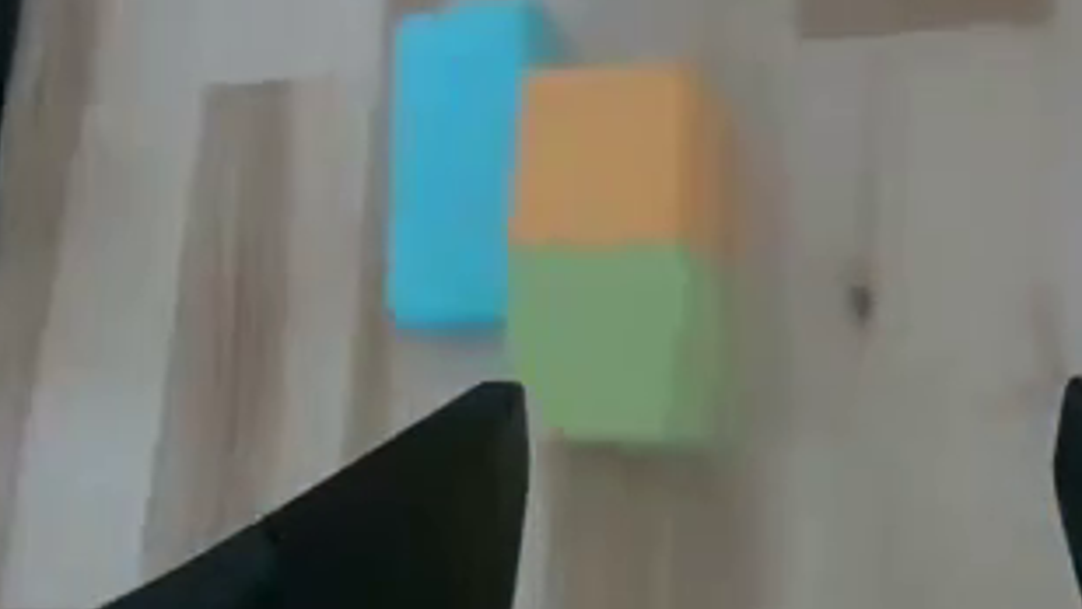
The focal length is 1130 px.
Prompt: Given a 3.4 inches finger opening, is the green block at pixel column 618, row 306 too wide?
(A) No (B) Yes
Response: A

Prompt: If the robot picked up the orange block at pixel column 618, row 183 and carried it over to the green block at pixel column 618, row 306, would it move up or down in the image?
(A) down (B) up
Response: A

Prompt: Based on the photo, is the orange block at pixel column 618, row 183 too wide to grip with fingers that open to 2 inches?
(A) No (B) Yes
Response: A

